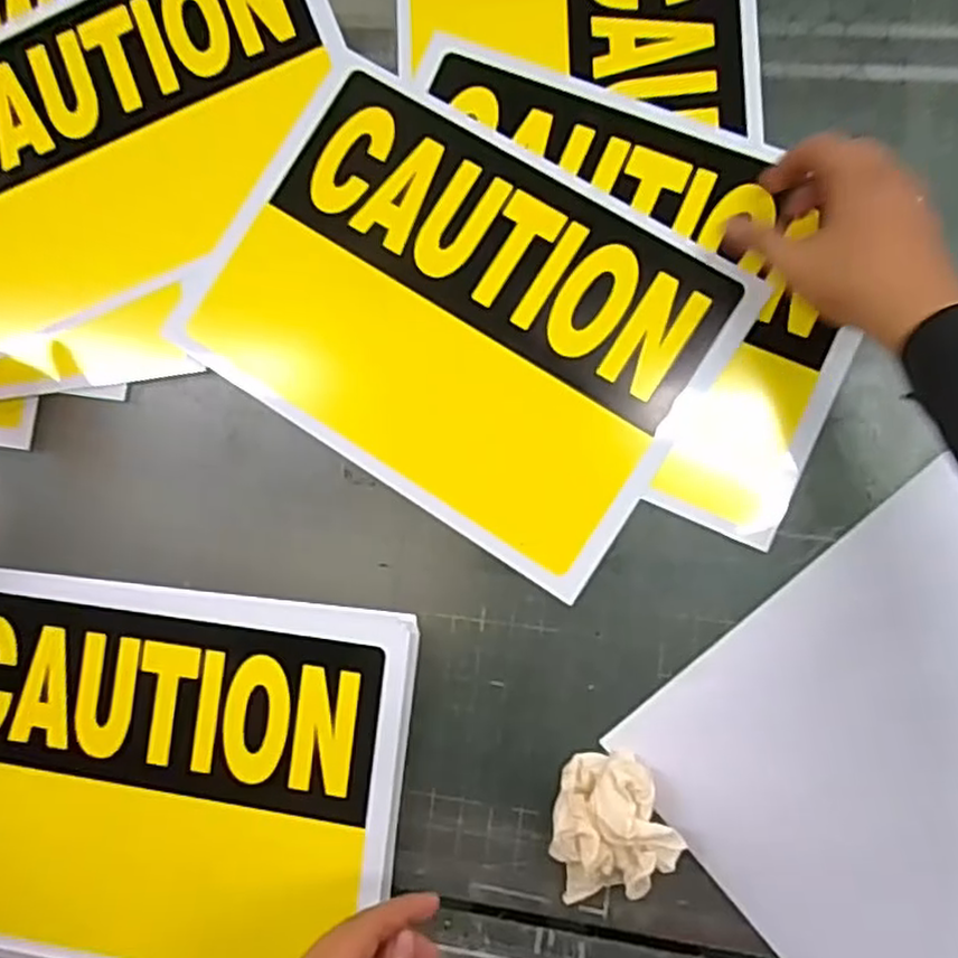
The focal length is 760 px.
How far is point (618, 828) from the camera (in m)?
0.454
